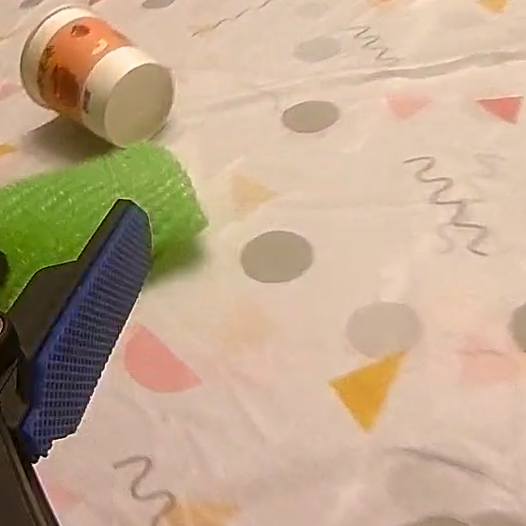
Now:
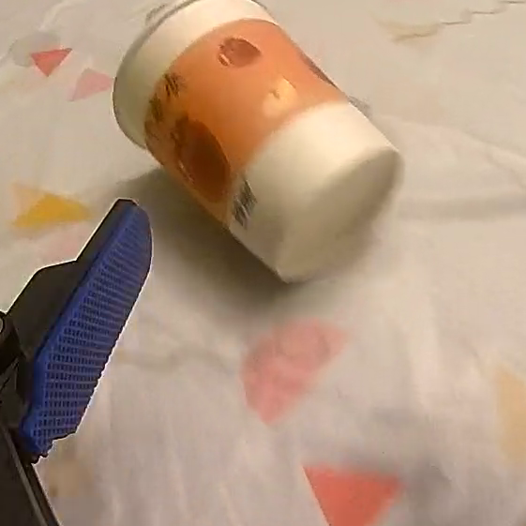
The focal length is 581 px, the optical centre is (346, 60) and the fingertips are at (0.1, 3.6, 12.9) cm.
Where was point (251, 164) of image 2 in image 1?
[87, 78]
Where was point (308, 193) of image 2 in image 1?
[111, 85]
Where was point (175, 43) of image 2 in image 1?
[48, 33]
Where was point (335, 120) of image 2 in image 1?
[127, 52]
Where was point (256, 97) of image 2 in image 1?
[89, 48]
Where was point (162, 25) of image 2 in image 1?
[41, 27]
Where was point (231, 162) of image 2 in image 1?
[78, 81]
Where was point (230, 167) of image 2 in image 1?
[78, 83]
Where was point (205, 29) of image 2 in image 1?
[62, 24]
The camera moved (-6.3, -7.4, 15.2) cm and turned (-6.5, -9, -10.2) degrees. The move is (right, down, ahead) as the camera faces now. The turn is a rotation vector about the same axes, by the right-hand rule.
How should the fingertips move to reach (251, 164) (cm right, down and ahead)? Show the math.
Same point in image 1: (87, 78)
Lens distortion: noticeable, but triangulation still works here
Corrected for the turn = (87, 78) rotated by (6.5, 9, 10.2) degrees = (195, -23)
Parallax in y = -23 - 164 = -187 px
Pixels from centre = -23 - 60 = -83 px
Depth = (focal length × move down - pixels from centre × move ahead) / parallax = (581 × (-7.4) - (-83) × 15.2) / (-187) = (-4299.4 - (-1261.6)) / (-187) = -3037.8 / (-187) = 16.2 cm
Right of the camera = (x - centre x) × depth / focal length = (251 - 346) × 16.2 / 581 = -2.6 cm
Down from the camera = (y - centre y) × depth / focal length = (164 - 60) × 16.2 / 581 = 2.9 cm
Offset = (right, down, depth) - fingertips = (-2.6, 2.9, 16.2) - (0.1, 3.6, 12.9) = (-2.7, -0.7, 3.3) cm
Would closing now pinch that exact spot? no
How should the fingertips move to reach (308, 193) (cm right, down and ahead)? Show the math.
Same point in image 1: (111, 85)
Lens distortion: noticeable, but triangulation still works here
Corrected for the turn = (111, 85) rotated by (6.5, 9, 10.2) degrees = (215, -13)
Parallax in y = -13 - 193 = -206 px
Pixels from centre = -13 - 60 = -73 px
Depth = (focal length × move down - pixels from centre × move ahead) / parallax = (581 × (-7.4) - (-73) × 15.2) / (-206) = (-4299.4 - (-1109.6)) / (-206) = -3189.8 / (-206) = 15.5 cm
Right of the camera = (x - centre x) × depth / focal length = (308 - 346) × 15.5 / 581 = -1.0 cm
Down from the camera = (y - centre y) × depth / focal length = (193 - 60) × 15.5 / 581 = 3.5 cm
Offset = (right, down, depth) - fingertips = (-1.0, 3.5, 15.5) - (0.1, 3.6, 12.9) = (-1.1, -0.1, 2.6) cm
Would closing now pinch that exact spot? no
